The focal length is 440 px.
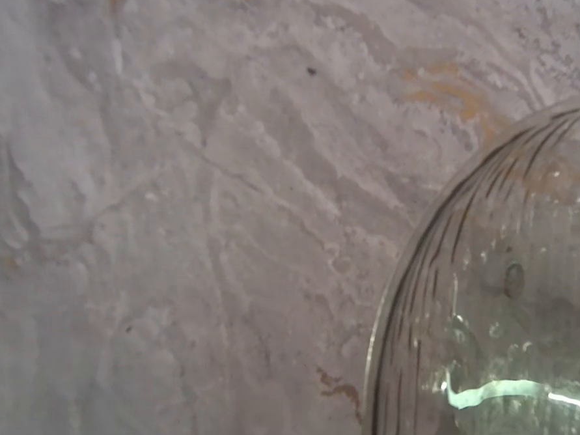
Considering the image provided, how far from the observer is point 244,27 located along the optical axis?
0.100 meters

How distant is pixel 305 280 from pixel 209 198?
2.6 centimetres

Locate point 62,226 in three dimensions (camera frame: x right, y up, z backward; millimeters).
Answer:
(-42, -2, -100)

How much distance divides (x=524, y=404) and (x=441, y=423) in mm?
23

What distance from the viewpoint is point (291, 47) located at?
0.100m

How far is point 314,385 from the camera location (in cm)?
9.9

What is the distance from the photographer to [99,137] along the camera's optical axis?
3.93 inches

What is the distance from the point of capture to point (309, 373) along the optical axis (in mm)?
99

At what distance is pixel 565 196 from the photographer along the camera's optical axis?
0.325ft

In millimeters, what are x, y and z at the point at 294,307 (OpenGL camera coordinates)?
(2, -19, -99)

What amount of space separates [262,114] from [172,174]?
0.86 inches

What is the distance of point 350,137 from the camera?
0.325ft

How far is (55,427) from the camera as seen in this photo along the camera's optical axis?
0.099m

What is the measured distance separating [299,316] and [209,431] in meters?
0.029

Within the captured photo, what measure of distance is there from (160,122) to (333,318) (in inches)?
2.06

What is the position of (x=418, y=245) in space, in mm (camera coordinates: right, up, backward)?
(30, -6, -99)

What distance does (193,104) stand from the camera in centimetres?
10.0
